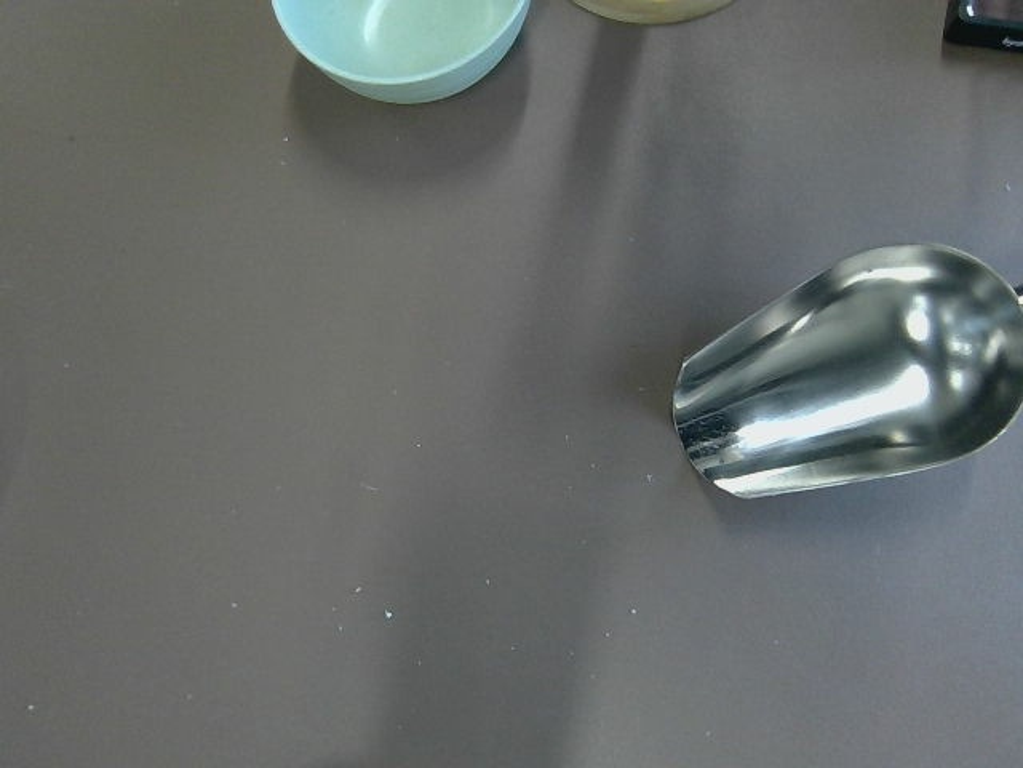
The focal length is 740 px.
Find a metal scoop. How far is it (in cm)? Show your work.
Pixel: (883, 368)
Opposite edges: (832, 268), (869, 479)
Span in pixels = √((869 - 832)² + (479 - 268)²) = 214 px
Actual span ≈ 9.5 cm
Distance from the camera = focal length · actual span / span in pixels = 740 · 9.5 / 214 = 32.9 cm
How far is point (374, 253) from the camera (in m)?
0.394
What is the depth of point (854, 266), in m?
0.331
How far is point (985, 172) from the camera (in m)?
0.363
